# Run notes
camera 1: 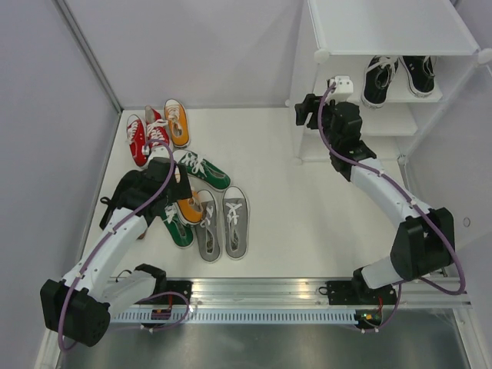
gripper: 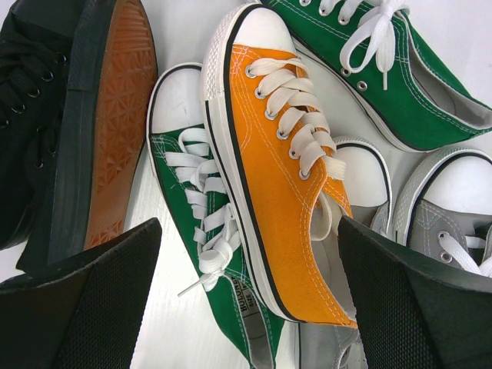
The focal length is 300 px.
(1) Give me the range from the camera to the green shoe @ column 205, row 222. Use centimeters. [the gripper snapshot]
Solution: 22.6
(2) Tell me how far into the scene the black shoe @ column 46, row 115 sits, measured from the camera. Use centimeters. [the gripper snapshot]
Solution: 23.4
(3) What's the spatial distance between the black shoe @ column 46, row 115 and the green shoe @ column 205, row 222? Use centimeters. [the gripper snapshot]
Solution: 15.1
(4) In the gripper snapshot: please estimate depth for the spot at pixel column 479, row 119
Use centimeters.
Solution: 21.2
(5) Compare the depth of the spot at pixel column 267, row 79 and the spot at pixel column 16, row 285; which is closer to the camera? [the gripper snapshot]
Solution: spot at pixel column 16, row 285
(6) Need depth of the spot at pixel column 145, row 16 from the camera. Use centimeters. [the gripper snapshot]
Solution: 24.6
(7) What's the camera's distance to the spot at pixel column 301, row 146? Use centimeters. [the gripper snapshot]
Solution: 20.1
